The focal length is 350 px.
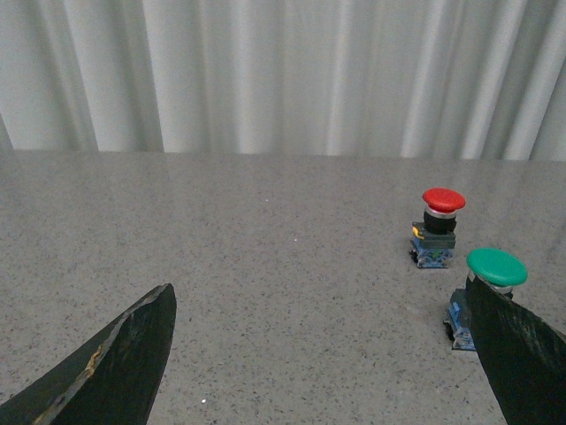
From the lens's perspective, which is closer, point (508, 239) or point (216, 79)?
point (508, 239)

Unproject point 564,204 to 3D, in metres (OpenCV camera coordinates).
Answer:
(0.399, -0.019, 0.494)

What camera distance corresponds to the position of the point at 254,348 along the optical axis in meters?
0.272

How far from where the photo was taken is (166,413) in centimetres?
22.7

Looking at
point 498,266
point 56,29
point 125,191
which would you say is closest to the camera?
point 498,266

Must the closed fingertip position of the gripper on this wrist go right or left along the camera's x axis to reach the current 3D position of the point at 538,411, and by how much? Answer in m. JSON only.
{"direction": "right", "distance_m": 0.046}

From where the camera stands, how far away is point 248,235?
415 mm

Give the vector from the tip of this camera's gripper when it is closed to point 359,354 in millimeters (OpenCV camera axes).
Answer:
(50, 83, 166)

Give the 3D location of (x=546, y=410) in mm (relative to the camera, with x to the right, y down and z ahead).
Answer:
(55, 40, 73)

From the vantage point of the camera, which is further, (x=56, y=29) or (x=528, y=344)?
(x=56, y=29)

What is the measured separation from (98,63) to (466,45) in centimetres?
61.9

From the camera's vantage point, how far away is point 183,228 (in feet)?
1.399

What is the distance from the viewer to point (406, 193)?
0.518 m

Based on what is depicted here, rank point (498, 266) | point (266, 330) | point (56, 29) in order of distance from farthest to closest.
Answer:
point (56, 29) → point (266, 330) → point (498, 266)

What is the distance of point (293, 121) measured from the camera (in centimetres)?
65.3

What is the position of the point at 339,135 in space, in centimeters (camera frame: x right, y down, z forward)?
(10.2, -14.7, 63.6)

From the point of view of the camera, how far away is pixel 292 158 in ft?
2.127

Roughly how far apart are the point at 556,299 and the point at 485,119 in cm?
39.2

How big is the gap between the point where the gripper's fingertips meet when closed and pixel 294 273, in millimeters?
253

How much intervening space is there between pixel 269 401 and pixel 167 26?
0.571 metres

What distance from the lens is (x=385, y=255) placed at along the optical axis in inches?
15.03

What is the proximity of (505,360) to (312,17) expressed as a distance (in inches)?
23.87

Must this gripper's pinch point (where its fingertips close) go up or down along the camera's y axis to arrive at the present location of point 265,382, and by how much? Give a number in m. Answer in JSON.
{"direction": "down", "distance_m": 0.094}

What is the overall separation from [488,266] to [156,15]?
0.578 meters

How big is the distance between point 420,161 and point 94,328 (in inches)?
22.69

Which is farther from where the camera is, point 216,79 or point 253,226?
point 216,79

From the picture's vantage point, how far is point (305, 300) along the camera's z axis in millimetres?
320
